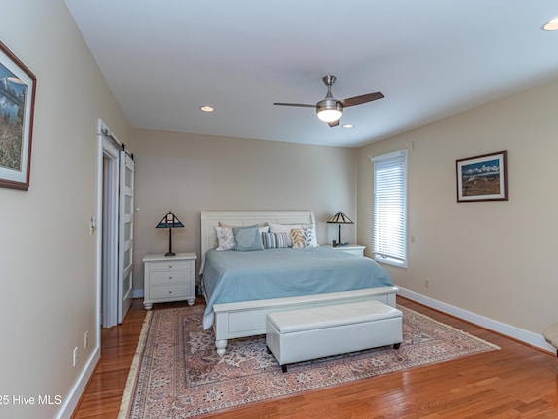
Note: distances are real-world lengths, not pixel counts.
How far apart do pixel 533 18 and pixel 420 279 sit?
138 inches

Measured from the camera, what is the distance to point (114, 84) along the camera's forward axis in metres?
3.19

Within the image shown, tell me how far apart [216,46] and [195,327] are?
9.86 feet

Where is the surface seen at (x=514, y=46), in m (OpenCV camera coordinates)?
(1.86, -1.28, 2.33)

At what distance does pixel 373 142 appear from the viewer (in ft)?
18.5

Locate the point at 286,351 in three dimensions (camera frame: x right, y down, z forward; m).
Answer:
(0.07, 1.21, 2.58)

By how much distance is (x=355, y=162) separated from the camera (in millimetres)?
6197

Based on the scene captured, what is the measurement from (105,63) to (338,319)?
311 cm

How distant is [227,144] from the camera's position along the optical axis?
5.34m

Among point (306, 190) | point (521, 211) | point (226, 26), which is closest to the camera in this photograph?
point (226, 26)

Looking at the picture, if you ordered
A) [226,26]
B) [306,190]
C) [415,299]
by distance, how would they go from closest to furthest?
[226,26] → [415,299] → [306,190]

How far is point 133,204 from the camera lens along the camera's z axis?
4810mm

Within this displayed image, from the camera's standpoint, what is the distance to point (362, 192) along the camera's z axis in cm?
598

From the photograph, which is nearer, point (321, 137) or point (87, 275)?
point (87, 275)

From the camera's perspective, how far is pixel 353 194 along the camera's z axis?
618 centimetres

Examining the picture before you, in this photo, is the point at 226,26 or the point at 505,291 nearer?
the point at 226,26

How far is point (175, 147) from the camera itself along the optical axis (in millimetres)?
5074

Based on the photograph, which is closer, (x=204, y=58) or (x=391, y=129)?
(x=204, y=58)

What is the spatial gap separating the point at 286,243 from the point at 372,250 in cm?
191

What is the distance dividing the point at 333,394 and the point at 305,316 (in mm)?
678

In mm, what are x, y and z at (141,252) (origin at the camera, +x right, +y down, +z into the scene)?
(-2181, 682, 4897)

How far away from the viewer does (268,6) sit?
194 centimetres

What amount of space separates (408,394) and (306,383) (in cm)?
79
